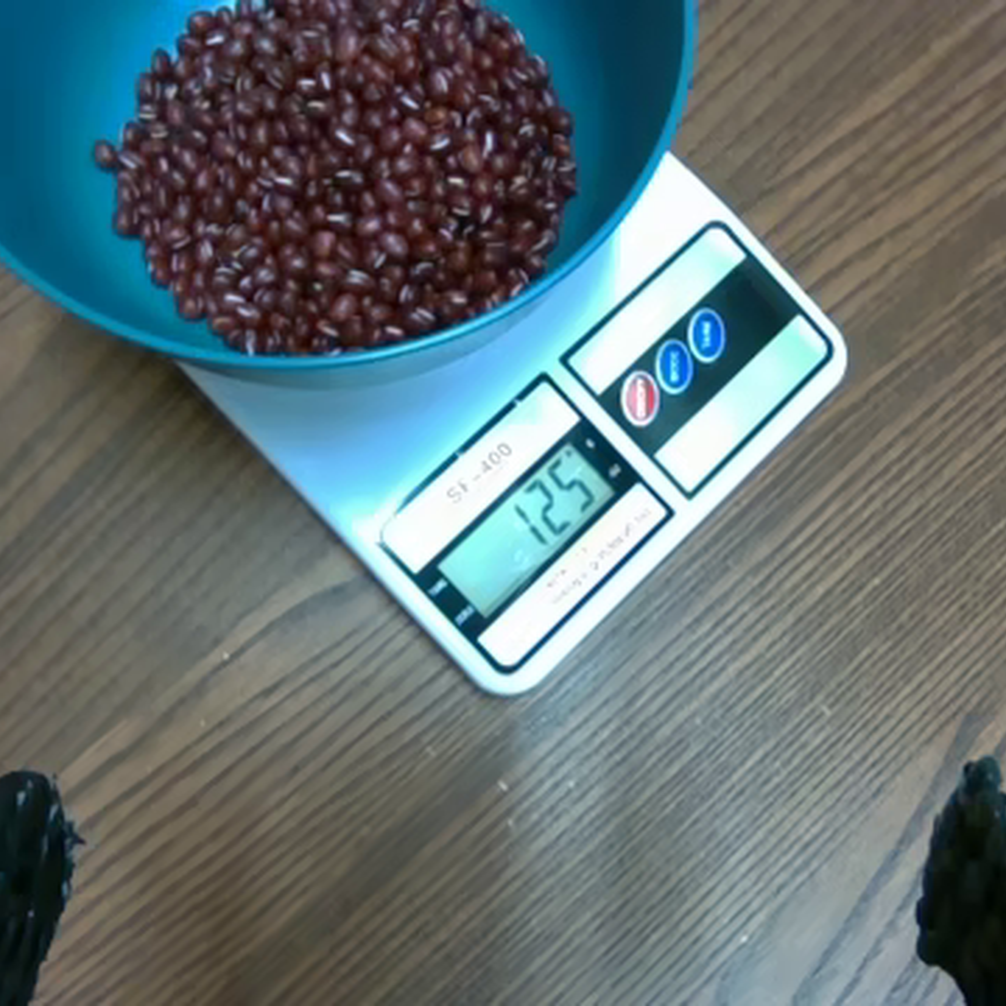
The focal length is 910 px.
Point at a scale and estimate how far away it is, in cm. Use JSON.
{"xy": [733, 367], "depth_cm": 27.2}
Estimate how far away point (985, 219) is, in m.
0.307
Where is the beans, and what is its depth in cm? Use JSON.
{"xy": [347, 152], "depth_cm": 23.4}
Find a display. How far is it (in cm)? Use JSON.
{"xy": [537, 518], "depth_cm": 25.9}
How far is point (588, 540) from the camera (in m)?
0.259
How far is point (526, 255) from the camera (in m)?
0.236
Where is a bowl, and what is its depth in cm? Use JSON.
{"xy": [37, 169], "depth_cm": 21.8}
